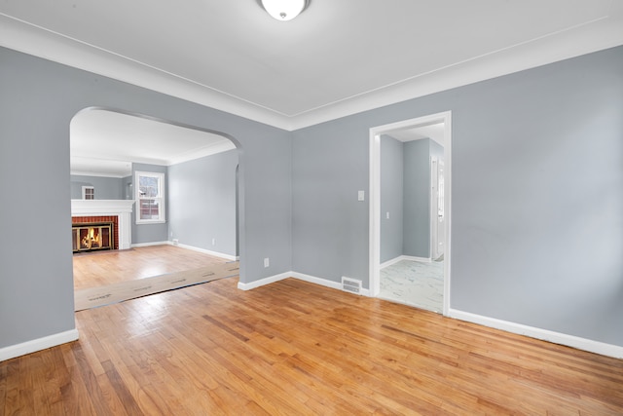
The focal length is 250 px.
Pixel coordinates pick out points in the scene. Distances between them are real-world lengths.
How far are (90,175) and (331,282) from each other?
11648 millimetres

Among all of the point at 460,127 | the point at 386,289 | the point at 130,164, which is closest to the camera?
the point at 460,127

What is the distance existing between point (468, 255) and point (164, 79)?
3839 millimetres

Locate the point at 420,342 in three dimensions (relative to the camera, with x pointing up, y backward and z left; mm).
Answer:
(-1225, -2266, -990)

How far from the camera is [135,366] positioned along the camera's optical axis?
194cm

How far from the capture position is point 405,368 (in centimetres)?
191

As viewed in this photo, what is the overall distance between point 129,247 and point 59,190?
5.89 m

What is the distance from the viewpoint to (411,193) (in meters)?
5.61

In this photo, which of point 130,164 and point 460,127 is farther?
point 130,164

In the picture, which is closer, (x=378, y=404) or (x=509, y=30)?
(x=378, y=404)

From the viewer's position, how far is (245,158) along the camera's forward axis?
12.1ft

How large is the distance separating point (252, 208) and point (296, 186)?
88 centimetres

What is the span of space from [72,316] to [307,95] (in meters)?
3.44

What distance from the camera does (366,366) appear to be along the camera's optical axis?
6.33 feet

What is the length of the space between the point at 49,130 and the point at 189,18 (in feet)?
5.24

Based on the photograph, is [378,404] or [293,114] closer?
[378,404]

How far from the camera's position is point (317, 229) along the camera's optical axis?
398cm

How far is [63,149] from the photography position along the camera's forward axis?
2.26 metres

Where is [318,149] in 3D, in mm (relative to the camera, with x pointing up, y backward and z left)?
(927, -3943, -116)

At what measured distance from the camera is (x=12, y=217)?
80.1 inches

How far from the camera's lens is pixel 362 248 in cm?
348

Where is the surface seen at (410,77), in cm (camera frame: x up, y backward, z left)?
(146, -278, -111)

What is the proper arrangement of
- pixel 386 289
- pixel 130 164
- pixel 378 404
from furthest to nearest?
pixel 130 164, pixel 386 289, pixel 378 404
